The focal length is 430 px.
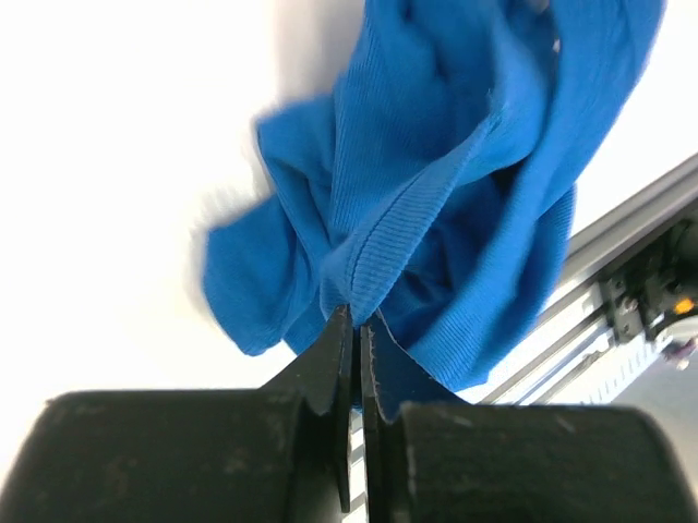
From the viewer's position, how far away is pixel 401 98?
6.95 inches

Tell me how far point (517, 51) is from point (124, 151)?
6.39 inches

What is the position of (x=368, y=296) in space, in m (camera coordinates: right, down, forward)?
(0.004, 0.011, 0.131)

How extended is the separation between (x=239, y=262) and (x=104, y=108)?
3.23 inches

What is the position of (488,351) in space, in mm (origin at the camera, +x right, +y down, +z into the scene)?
(58, 39, 185)

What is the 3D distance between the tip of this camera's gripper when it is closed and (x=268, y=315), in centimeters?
5.7

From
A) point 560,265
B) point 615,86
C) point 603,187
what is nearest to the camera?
point 615,86

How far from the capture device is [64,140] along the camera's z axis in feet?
0.545

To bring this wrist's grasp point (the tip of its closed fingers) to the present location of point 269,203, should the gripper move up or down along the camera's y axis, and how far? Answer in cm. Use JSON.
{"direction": "up", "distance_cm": 4.7}

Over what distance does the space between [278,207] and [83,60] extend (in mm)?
95

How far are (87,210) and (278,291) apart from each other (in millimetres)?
85

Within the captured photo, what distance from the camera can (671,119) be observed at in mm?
351

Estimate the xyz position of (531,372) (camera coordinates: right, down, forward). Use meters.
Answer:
(0.132, 0.082, 0.315)

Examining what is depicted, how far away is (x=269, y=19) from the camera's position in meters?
0.195

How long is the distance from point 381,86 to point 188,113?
0.278 ft

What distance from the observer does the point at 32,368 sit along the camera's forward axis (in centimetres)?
17.2

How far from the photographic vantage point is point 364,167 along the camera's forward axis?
7.03 inches

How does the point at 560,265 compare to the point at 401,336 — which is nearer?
the point at 401,336

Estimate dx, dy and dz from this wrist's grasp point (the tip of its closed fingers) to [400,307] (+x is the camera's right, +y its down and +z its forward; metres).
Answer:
(0.020, 0.002, 0.045)

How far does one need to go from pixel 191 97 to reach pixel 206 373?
0.417 feet

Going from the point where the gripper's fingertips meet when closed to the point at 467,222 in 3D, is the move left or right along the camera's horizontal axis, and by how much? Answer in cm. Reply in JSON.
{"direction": "right", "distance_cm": 5.3}

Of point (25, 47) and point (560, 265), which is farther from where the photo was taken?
point (560, 265)

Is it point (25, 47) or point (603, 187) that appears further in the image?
point (603, 187)

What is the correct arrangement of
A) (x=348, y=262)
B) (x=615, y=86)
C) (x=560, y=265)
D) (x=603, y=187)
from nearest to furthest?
1. (x=348, y=262)
2. (x=615, y=86)
3. (x=560, y=265)
4. (x=603, y=187)

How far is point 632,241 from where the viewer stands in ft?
1.146

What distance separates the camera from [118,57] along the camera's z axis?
170 millimetres

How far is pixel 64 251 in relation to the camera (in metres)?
0.172
